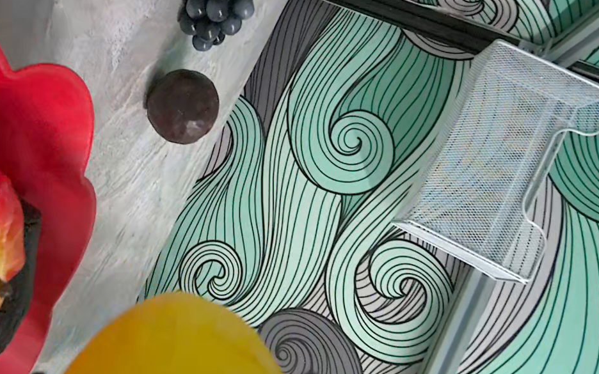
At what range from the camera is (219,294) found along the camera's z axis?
0.70 metres

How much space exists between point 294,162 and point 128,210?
359mm

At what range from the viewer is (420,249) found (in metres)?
0.74

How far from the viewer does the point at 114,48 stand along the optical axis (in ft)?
0.88

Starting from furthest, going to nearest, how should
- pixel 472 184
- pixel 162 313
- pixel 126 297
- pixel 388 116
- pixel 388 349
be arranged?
1. pixel 388 116
2. pixel 388 349
3. pixel 472 184
4. pixel 126 297
5. pixel 162 313

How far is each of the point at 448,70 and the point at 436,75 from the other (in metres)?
0.02

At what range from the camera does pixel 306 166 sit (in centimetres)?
74.2

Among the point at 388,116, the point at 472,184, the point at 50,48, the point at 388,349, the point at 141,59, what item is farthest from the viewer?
the point at 388,116

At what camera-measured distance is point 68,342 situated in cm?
42.4

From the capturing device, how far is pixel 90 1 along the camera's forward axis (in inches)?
8.68

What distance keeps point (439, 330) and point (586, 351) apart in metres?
0.18

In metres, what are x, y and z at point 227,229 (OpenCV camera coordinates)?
(-0.122, 0.067, 0.717)

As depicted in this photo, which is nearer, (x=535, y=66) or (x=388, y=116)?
(x=535, y=66)

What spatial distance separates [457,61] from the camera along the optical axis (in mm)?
784

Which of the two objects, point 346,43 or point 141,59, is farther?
point 346,43

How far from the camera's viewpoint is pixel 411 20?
0.77 meters

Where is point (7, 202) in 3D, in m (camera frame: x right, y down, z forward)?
(-0.103, 0.006, 0.133)

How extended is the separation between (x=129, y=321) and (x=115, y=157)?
300mm

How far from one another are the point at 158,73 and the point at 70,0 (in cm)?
14.9

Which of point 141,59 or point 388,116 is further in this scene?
point 388,116

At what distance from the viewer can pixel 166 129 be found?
34.3cm

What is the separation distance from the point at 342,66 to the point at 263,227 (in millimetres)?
287

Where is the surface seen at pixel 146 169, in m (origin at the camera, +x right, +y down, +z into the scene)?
(-0.159, -0.015, 0.429)
